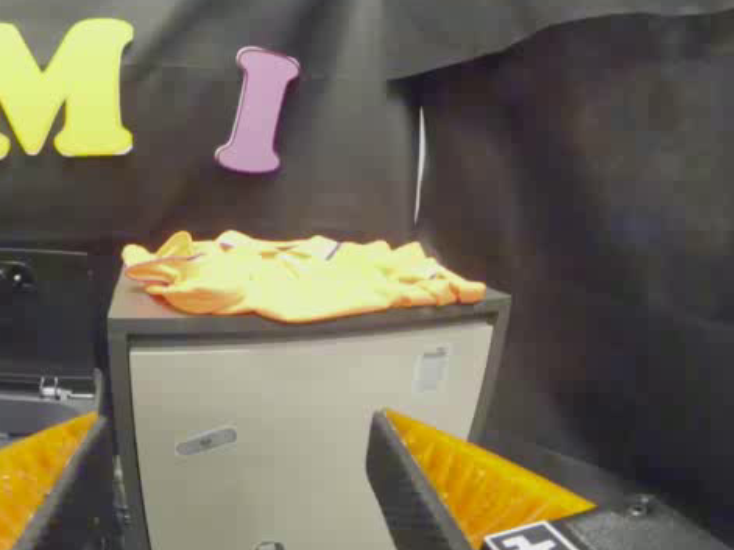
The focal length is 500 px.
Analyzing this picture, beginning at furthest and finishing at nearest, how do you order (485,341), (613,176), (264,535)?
(613,176) > (485,341) > (264,535)

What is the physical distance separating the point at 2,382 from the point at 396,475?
658 millimetres

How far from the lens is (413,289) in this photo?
1.536 ft

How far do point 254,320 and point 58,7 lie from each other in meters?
0.843

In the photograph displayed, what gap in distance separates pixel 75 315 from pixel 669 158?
0.867 metres

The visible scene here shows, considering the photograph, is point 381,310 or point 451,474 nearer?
point 451,474

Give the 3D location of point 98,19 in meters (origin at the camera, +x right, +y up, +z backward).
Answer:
(-0.487, 0.557, -0.732)

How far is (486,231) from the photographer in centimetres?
91.0

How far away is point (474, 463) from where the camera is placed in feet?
0.397

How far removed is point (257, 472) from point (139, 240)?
0.667 metres

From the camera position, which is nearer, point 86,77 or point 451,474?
point 451,474

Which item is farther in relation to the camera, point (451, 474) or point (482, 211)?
point (482, 211)

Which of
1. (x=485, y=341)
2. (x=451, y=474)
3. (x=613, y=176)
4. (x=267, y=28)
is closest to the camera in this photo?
(x=451, y=474)

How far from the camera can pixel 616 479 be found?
0.706 meters

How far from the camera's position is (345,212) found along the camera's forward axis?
102.6 centimetres

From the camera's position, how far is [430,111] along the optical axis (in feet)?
3.204

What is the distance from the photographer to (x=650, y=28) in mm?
562

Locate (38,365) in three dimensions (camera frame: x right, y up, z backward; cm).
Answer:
(-44.6, -16.0, -58.2)

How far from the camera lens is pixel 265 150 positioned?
96.1 centimetres

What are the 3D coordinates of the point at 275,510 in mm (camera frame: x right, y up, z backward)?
(-69, -249, -406)

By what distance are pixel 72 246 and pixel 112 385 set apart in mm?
646

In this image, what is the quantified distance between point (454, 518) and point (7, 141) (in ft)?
3.184

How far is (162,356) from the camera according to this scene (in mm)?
336
